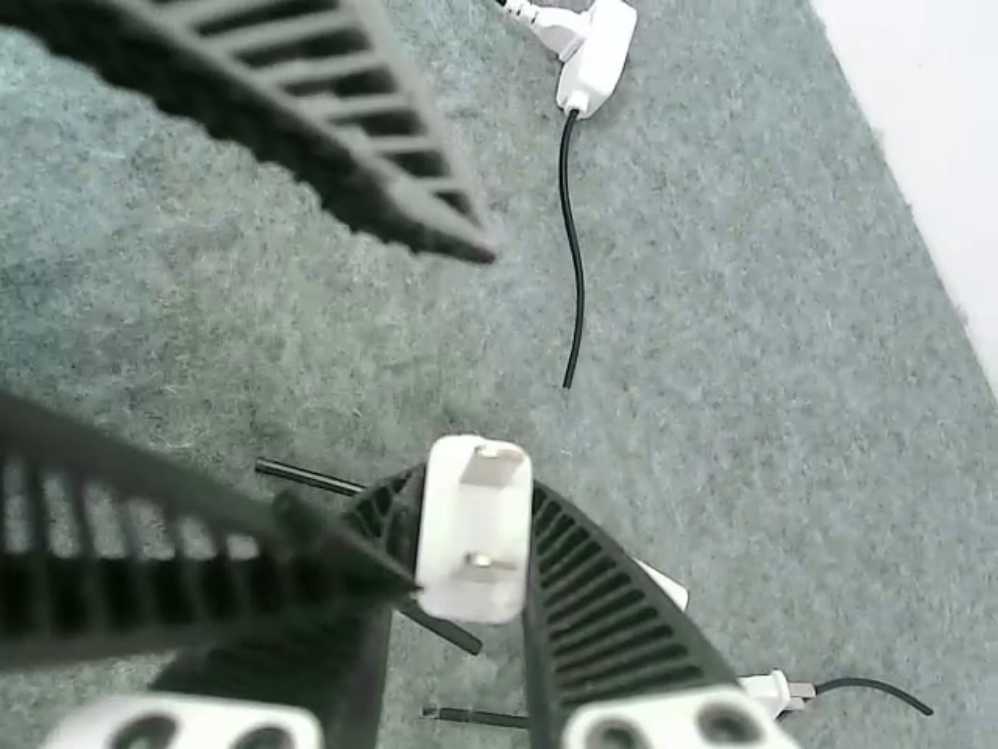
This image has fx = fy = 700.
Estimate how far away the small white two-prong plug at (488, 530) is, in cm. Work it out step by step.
True span ≈ 1.6 cm
Edge pixels: (419, 524), (530, 534)
Span in pixels = √((530 − 419)² + (534 − 524)²) = 111 px
Distance from the camera = focal length × true span / span in pixels = 700 × 1.6 / 111 = 10.1 cm
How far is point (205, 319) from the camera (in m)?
0.257
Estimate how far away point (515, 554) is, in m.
0.104
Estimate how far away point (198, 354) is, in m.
0.254
